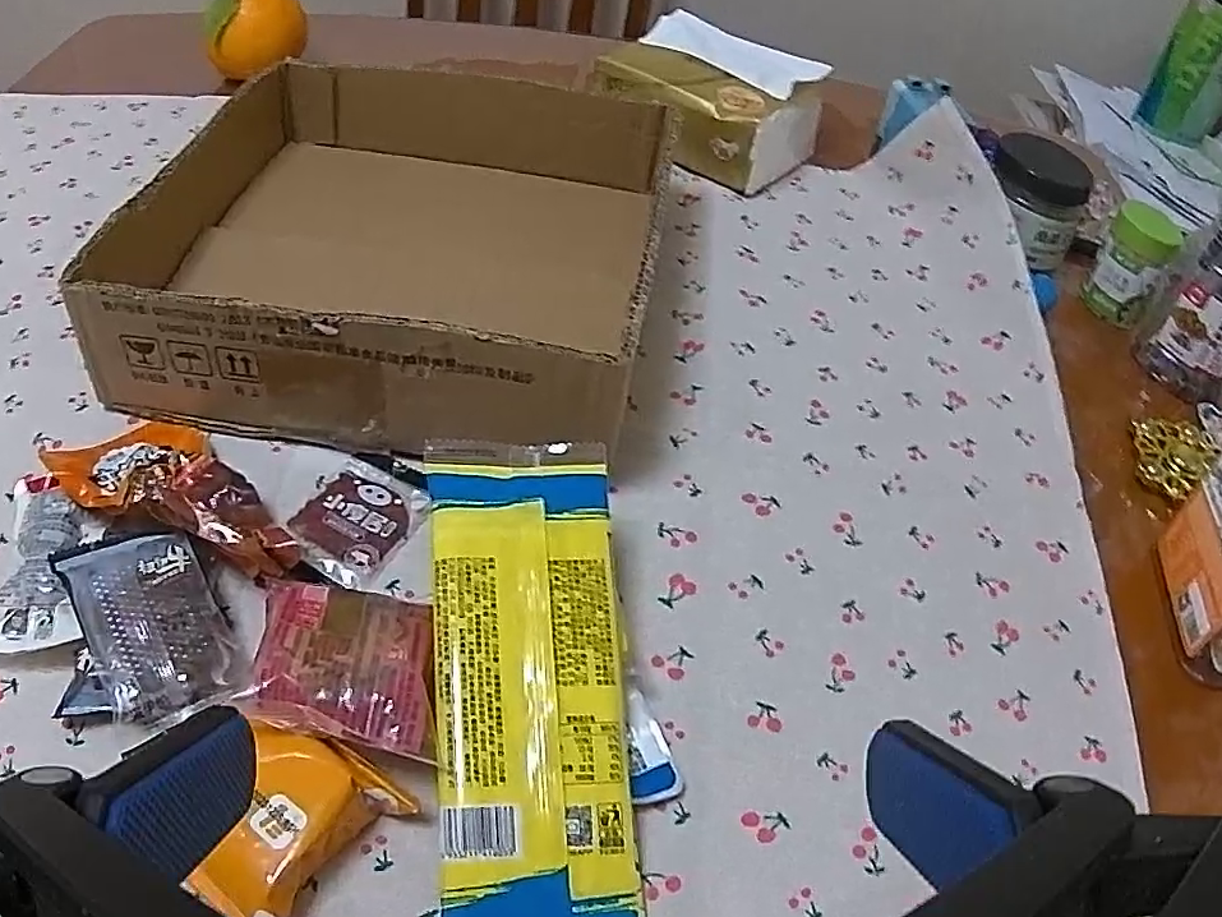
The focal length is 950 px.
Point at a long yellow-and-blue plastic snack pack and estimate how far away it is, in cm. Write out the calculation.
Pixel: (535, 793)
Edges: (438, 699), (622, 693)
Span in the image = sqrt((622 - 438)**2 + (699 - 693)**2) = 184 px
True span ~ 6.3 cm
Distance from the camera = focal length * true span / span in the image = 950 * 6.3 / 184 = 32.5 cm
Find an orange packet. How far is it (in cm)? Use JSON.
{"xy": [102, 475], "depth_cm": 38.5}
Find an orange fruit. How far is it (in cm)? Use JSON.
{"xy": [252, 21], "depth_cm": 61.0}
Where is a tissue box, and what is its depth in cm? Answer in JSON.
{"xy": [734, 136], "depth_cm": 56.4}
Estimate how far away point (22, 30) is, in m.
1.382
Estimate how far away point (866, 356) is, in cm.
50.1
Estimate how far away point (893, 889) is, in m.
0.311
